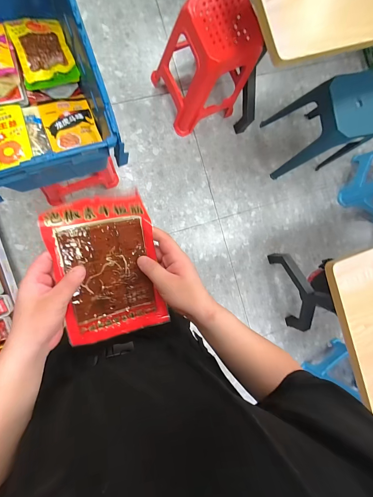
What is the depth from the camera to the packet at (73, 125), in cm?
80.2
